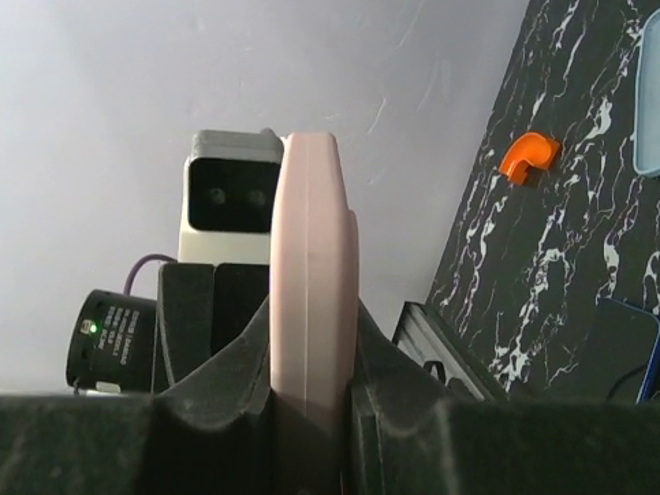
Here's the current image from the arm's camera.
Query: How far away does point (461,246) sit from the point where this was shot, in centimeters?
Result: 74.2 cm, roughly.
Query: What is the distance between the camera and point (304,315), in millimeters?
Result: 81 mm.
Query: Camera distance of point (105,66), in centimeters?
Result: About 69.5 cm from the camera.
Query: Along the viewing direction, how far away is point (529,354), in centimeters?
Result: 54.5 cm.
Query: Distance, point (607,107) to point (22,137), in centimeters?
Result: Around 70.9 cm, point to point.
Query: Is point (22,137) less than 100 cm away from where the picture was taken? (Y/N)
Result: Y
